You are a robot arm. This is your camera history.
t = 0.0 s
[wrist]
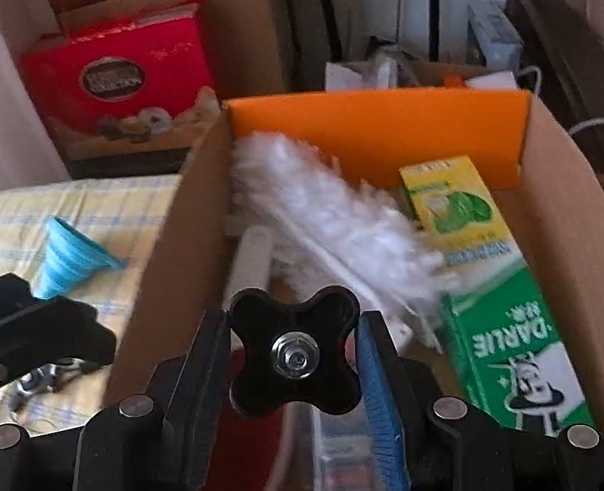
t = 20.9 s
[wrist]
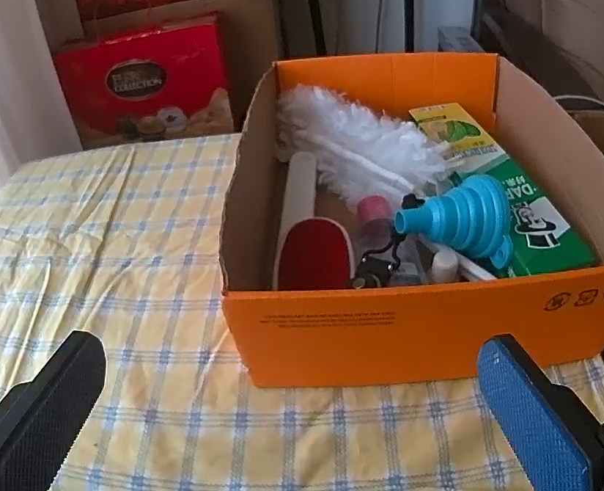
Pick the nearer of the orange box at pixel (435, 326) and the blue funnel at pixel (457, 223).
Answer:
That's the orange box.
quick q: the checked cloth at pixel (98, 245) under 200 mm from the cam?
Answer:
No
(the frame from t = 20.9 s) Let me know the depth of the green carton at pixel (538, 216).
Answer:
Depth: 297 mm.
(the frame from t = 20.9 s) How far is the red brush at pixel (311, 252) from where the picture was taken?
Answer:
322 mm or so.
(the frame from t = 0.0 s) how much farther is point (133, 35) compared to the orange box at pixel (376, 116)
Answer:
Point (133, 35) sits 258 mm further back.
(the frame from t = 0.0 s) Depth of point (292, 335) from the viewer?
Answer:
118 mm or so.
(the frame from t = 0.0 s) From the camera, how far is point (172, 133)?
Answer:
It's 722 mm away.
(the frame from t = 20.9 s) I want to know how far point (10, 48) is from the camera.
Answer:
Somewhere near 522 mm.
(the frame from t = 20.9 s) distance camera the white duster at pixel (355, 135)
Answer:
Maybe 370 mm.
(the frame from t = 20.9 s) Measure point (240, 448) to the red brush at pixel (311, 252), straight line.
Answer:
Looks like 144 mm.
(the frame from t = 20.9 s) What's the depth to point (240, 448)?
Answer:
It's roughly 246 mm from the lens.
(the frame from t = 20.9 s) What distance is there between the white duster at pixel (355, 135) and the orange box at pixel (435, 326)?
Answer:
The distance is about 201 mm.
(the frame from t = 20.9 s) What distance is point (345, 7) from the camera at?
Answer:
The depth is 1041 mm.
